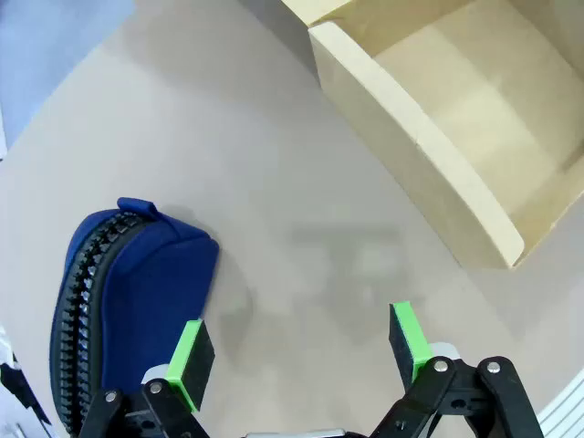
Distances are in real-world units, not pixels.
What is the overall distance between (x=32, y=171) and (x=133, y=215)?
249 millimetres

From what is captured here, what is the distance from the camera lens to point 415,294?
23.5 cm

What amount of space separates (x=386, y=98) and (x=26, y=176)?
405mm

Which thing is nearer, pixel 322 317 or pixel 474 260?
pixel 474 260

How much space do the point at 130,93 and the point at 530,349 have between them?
44.6 cm

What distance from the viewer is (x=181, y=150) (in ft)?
0.91

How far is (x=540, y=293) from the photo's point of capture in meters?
0.22

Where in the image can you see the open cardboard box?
[411, 155]

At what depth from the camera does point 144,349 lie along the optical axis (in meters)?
0.20

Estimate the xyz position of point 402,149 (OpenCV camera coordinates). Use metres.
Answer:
(0.067, -0.045, 0.189)

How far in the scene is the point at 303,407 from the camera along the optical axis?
23.8 centimetres

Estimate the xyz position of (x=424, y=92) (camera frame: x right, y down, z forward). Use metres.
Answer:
(0.111, -0.111, 0.249)

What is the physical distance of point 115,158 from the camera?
0.29 meters

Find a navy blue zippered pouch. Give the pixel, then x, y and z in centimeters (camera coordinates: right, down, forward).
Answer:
(138, 301), at (-10.0, 5.0, 19.4)

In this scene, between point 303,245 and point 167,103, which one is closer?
point 303,245

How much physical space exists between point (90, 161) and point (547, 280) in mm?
442

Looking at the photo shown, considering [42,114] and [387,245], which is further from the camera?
[42,114]

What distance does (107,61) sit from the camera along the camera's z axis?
30.8cm

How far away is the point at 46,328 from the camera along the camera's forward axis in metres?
0.28
